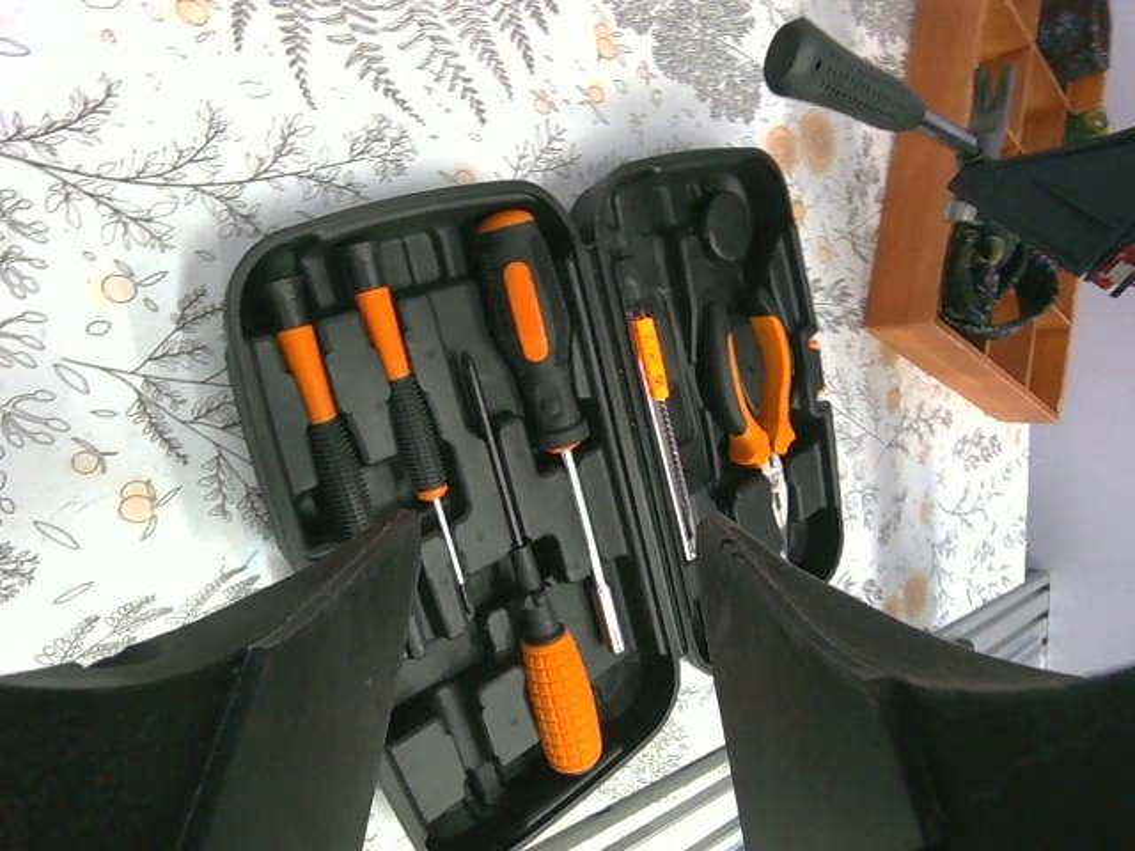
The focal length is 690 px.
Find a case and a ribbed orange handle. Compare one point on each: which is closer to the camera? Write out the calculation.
Case: pixel (644, 243), depth ≈ 33.7 cm
Ribbed orange handle: pixel (557, 683), depth ≈ 28.5 cm
Compare the depths: 28.5 < 33.7
Closer to the camera: ribbed orange handle
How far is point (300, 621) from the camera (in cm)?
8.6
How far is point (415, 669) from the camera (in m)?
0.27
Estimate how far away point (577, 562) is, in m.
0.30
